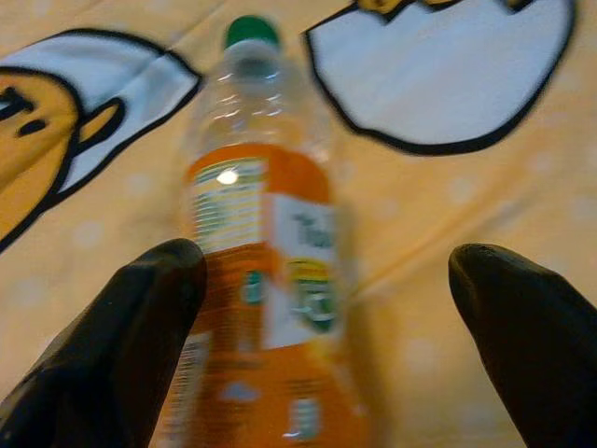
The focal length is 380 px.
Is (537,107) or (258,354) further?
(537,107)

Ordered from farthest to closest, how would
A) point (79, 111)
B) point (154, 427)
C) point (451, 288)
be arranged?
1. point (79, 111)
2. point (451, 288)
3. point (154, 427)

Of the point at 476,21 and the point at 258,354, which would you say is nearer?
the point at 258,354

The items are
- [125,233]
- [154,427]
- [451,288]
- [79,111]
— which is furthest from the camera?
[79,111]

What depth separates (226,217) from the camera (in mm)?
106

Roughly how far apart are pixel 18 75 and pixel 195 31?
7.9 centimetres

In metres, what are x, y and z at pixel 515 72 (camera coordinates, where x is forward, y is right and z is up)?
(0.147, 0.086, 0.059)

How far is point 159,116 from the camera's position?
0.487ft

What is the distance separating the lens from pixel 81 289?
0.117 m

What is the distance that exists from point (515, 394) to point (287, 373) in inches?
1.90

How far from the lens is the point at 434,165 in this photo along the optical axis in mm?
133

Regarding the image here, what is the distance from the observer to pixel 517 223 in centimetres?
12.1

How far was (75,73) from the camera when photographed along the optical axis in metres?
0.160

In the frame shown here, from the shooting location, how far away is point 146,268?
0.077 m

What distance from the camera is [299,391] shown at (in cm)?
8.8

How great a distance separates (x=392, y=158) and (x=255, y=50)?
68mm

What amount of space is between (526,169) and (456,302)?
6.4cm

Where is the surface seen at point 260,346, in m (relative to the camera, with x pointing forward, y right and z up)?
(0.089, -0.009, -0.030)

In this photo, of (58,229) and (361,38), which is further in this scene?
(361,38)

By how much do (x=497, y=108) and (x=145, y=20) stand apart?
16.1 centimetres

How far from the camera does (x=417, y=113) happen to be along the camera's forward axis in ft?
0.463

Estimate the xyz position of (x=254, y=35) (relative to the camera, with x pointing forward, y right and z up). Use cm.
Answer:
(15.5, -1.8, 7.8)
